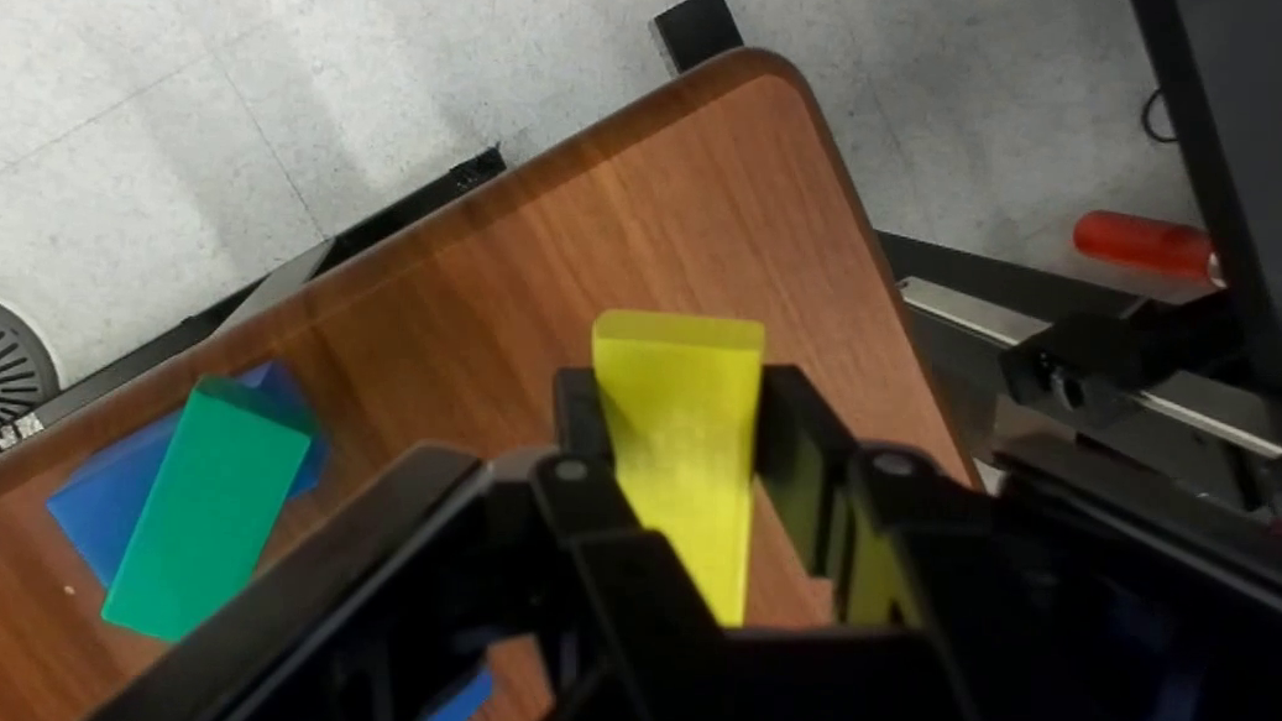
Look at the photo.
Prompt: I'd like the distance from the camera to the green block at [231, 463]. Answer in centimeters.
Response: Around 19.2 centimeters.

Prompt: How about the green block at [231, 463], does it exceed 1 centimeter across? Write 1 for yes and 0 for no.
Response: 1

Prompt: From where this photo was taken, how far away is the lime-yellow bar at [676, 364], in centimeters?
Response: The lime-yellow bar at [676, 364] sits about 15.5 centimeters away.

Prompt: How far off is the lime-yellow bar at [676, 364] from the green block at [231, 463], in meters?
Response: They're about 0.098 meters apart.

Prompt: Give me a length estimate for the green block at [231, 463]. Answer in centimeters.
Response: 5.7 centimeters end to end.

